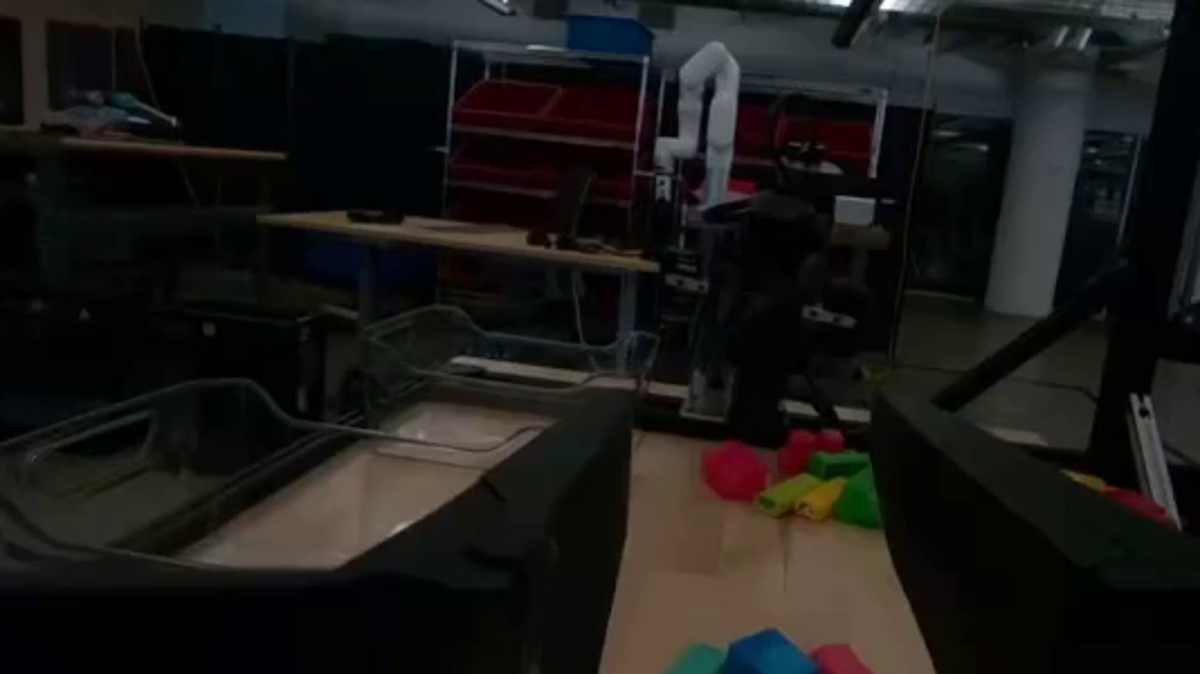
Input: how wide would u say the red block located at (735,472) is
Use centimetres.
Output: 5.7 centimetres
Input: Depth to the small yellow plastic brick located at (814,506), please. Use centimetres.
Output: 61.3 centimetres
